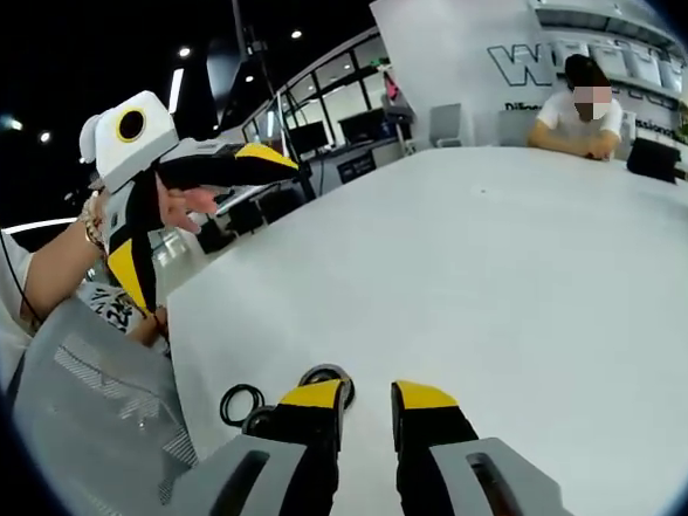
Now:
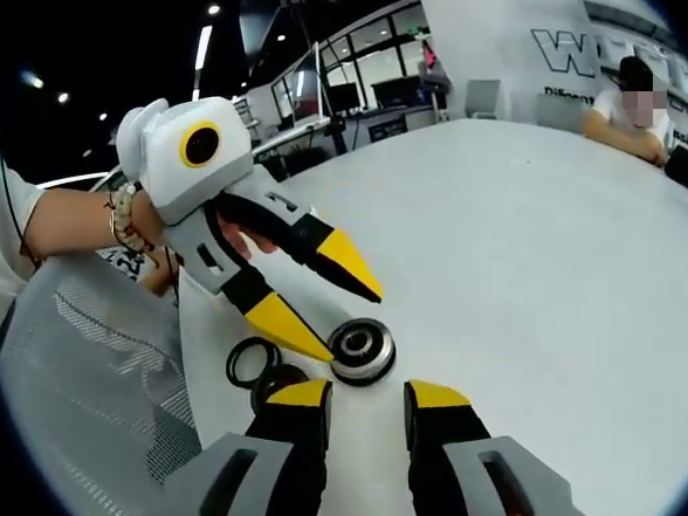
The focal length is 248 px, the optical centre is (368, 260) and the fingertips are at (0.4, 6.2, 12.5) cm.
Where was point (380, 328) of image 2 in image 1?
[340, 372]
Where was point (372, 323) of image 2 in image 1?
[334, 369]
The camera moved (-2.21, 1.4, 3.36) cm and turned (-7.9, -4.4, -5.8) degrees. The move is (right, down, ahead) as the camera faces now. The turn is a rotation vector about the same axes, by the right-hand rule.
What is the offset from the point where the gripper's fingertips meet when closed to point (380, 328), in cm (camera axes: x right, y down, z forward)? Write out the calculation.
Match in image 1: (340, 372)
Lens distortion: too large to triangulate
Estimated depth ≈ 14.8 cm
Right of the camera = (x - centre x) × depth / focal length = (380 - 368) × 14.8 / 248 = 0.7 cm
Down from the camera = (y - centre y) × depth / focal length = (328 - 260) × 14.8 / 248 = 4.1 cm
From the fingertips = (right, down, depth) - fingertips = (0.7, 4.1, 14.8) - (0.4, 6.2, 12.5) = (0.3, -2.1, 2.3) cm
Between the fingers? no
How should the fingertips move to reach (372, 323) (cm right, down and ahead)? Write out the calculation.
Match in image 1: (334, 369)
Lens distortion: too large to triangulate
Estimated depth ≈ 15.2 cm
Right of the camera = (x - centre x) × depth / focal length = (372 - 368) × 15.2 / 248 = 0.2 cm
Down from the camera = (y - centre y) × depth / focal length = (323 - 260) × 15.2 / 248 = 3.9 cm
From the fingertips = (right, down, depth) - fingertips = (0.2, 3.9, 15.2) - (0.4, 6.2, 12.5) = (-0.2, -2.3, 2.7) cm
Between the fingers? no
